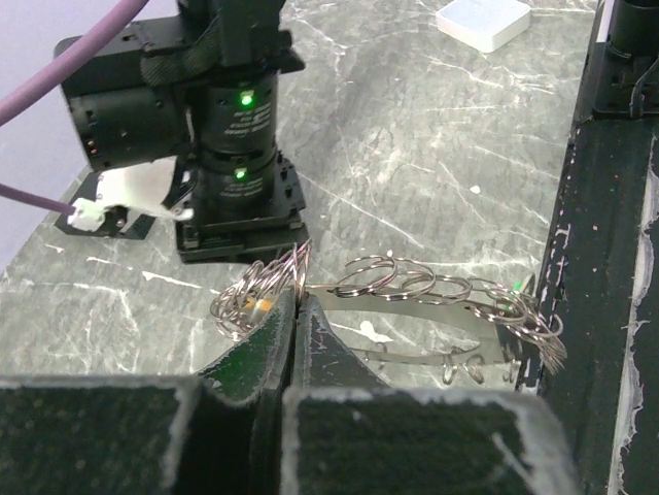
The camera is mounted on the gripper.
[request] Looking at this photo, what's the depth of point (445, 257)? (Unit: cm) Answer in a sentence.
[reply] Seen from the camera, point (445, 257) lies at a depth of 41.3 centimeters.
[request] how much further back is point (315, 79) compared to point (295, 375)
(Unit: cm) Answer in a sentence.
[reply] Along the optical axis, point (315, 79) is offset behind point (295, 375) by 55.9 centimeters.
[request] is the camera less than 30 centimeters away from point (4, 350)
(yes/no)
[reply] No.
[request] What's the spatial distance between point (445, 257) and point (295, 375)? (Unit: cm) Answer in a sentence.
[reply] As the crow flies, point (445, 257) to point (295, 375) is 34.9 centimeters.
